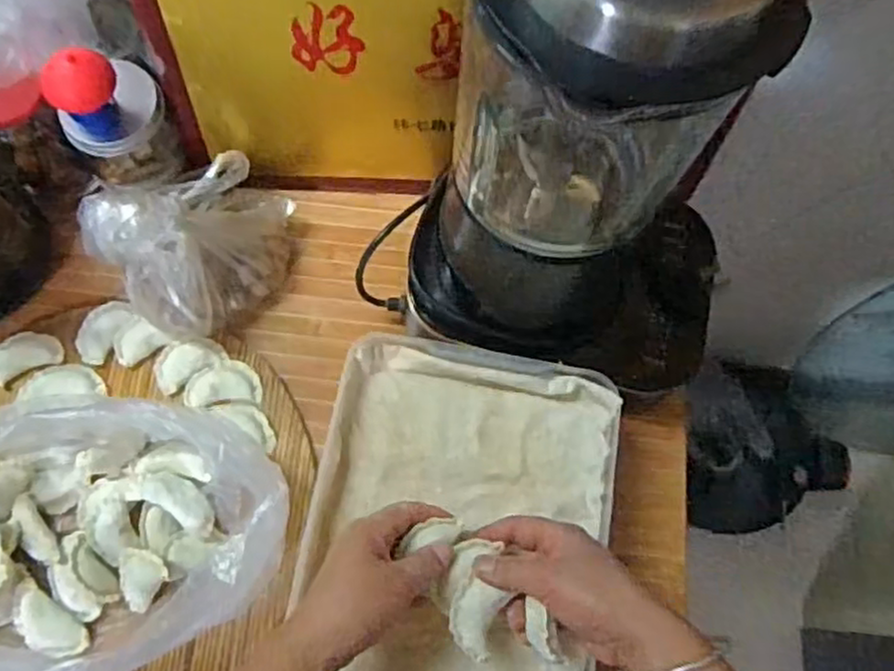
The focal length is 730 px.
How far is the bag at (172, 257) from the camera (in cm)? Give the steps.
Edges: (82, 244), (292, 244)
True size ~ 18.6 cm
Size in the image = 292 - 82 = 210 px
Depth = focal length * true size / size in the image = 730 * 18.6 / 210 = 64.7 cm
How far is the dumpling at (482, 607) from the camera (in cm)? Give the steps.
Edges: (480, 539), (477, 661)
True size ~ 8.2 cm
Size in the image = sqrt((480 - 477)**2 + (661 - 539)**2) = 122 px
Depth = focal length * true size / size in the image = 730 * 8.2 / 122 = 49.1 cm
